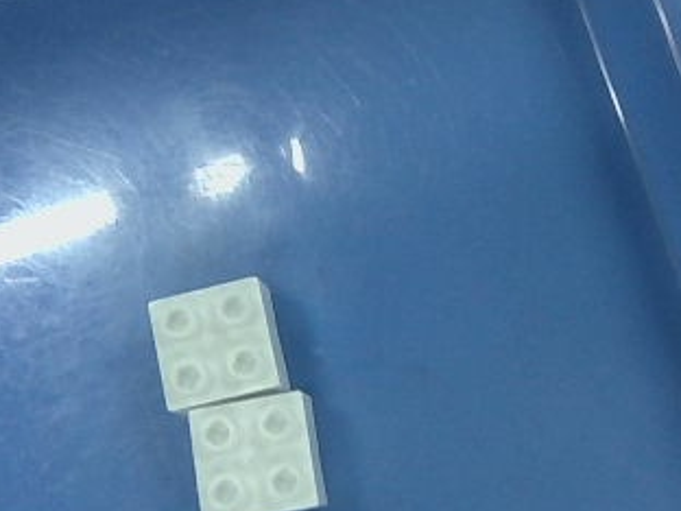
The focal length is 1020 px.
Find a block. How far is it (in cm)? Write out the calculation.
Location: (254, 446)
Opposite edges: (195, 467), (316, 448)
Size in pixels = √((316 - 195)² + (467 - 448)²) = 122 px
True size ≈ 3.3 cm
Distance = focal length × true size / size in pixels = 1020 × 3.3 / 122 = 27.6 cm
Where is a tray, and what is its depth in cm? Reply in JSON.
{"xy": [354, 36], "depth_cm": 31.7}
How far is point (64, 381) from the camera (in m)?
0.299
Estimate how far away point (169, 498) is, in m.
0.291
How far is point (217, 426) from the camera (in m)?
0.273
